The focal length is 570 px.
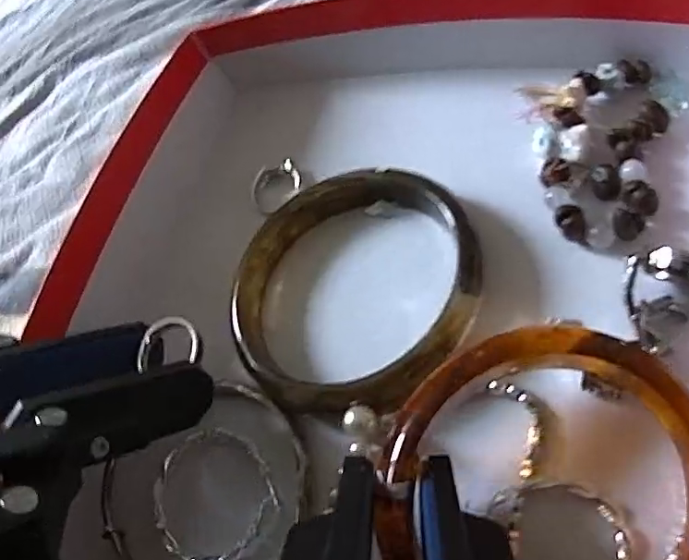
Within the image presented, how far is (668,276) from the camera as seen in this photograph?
121mm

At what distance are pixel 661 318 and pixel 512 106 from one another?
0.300ft

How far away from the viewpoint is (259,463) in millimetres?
147

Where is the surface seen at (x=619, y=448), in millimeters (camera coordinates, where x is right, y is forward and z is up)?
(63, 116, -39)

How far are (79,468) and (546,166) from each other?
0.146m

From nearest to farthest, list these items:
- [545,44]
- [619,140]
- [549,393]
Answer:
[549,393]
[619,140]
[545,44]

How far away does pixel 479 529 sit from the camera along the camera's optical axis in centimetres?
9.4

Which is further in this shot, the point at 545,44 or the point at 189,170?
the point at 189,170

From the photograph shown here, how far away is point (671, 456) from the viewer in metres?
0.110

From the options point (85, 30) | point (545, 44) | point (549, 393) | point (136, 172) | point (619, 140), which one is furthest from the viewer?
point (85, 30)

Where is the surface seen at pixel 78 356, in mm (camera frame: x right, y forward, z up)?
(-75, 145, -20)

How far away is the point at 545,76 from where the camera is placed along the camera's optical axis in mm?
182

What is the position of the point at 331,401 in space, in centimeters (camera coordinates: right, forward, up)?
(-0.4, 14.3, -3.1)

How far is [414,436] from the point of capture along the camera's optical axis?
0.116 metres

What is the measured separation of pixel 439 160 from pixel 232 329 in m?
0.084

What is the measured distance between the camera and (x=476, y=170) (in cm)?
17.2

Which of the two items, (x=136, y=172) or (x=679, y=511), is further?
(x=136, y=172)

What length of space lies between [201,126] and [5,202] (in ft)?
0.482

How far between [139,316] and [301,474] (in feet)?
0.286

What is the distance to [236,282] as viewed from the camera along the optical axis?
0.173 metres

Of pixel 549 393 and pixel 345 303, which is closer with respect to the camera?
pixel 549 393

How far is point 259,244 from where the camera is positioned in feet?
0.586

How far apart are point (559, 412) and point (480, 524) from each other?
4.3 cm
